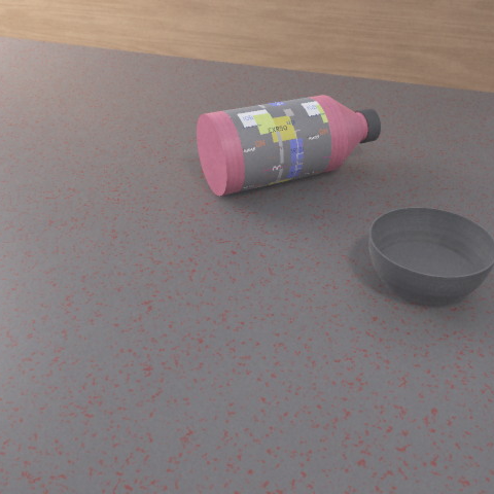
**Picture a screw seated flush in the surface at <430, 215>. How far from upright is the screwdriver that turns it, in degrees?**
84

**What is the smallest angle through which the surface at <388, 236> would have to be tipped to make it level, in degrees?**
69

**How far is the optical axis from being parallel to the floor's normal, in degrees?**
55

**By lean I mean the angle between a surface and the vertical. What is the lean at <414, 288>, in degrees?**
17

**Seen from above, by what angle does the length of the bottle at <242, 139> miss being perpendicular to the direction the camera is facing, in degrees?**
24

